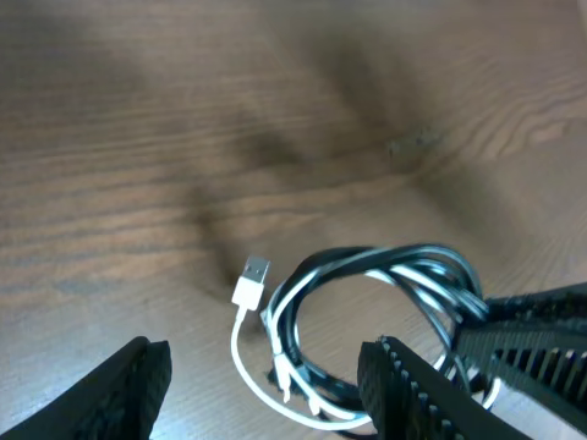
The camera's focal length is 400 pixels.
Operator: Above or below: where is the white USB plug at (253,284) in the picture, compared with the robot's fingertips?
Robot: above
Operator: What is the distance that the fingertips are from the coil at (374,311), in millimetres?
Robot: around 286 mm
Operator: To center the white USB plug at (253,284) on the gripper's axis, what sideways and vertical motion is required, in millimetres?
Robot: 8 mm left, then 73 mm down
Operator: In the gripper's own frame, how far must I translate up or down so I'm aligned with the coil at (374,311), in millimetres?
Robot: 159 mm down
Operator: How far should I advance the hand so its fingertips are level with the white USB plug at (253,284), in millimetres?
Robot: around 135 mm
